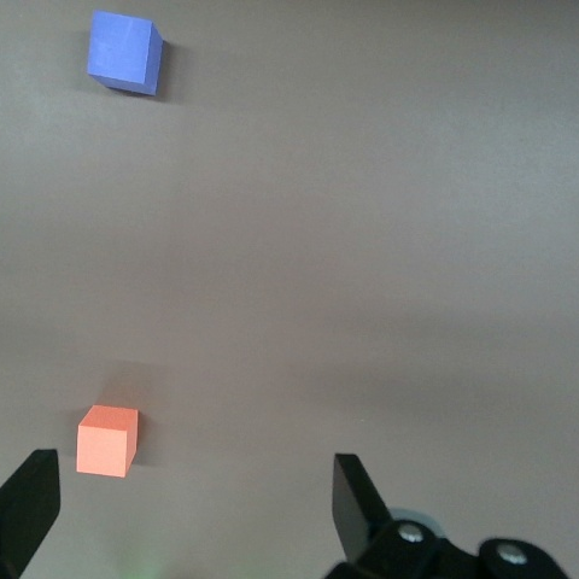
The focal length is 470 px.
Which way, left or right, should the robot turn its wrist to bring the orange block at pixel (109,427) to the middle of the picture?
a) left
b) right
a
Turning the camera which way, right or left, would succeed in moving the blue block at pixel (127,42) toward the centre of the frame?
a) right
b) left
b
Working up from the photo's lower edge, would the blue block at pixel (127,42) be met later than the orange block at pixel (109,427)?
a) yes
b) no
a
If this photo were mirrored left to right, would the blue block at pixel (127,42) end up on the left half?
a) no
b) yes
a
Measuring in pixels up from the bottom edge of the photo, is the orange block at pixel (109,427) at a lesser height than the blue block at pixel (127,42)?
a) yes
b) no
a
